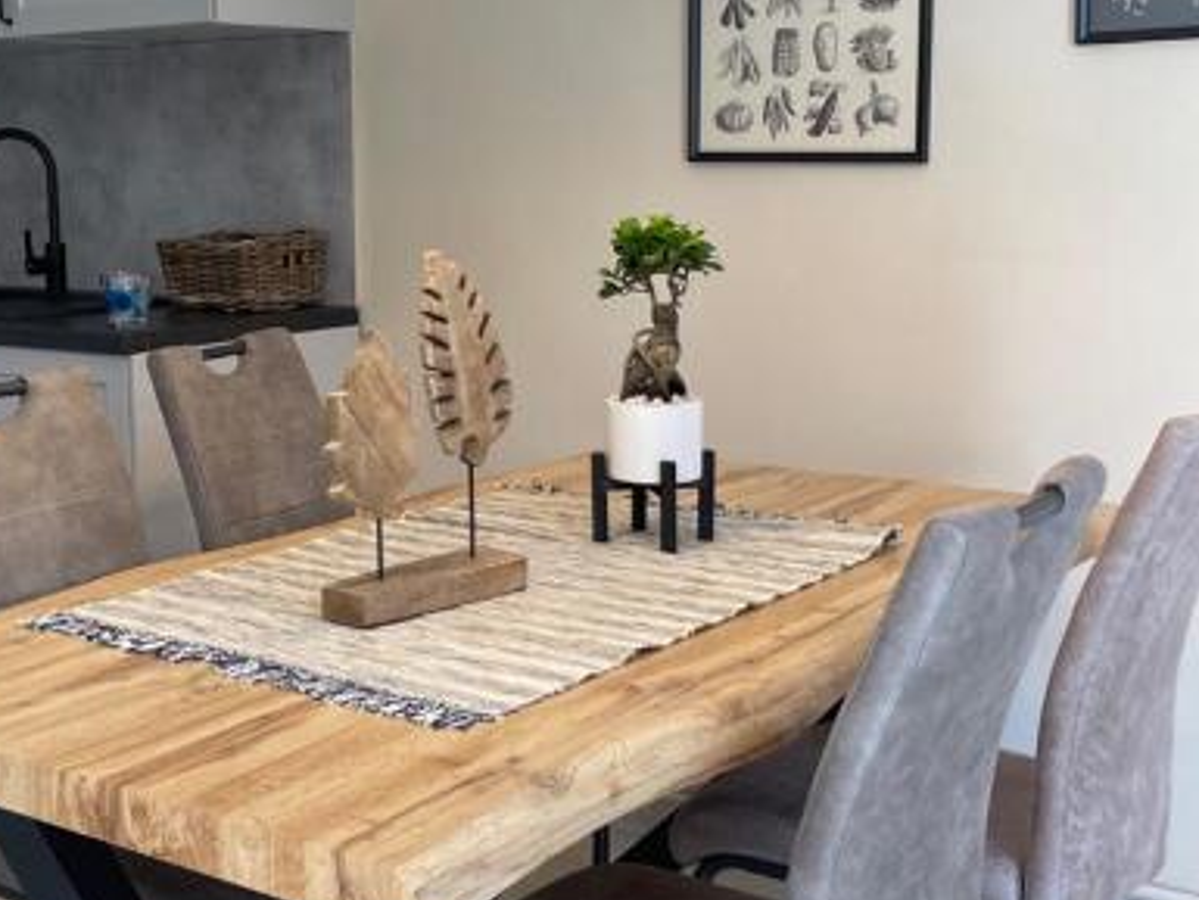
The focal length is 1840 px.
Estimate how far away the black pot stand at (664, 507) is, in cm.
234.8
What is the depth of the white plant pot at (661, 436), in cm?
234.4
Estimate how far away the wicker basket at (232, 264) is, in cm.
369.5
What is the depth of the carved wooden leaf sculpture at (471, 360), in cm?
211.3
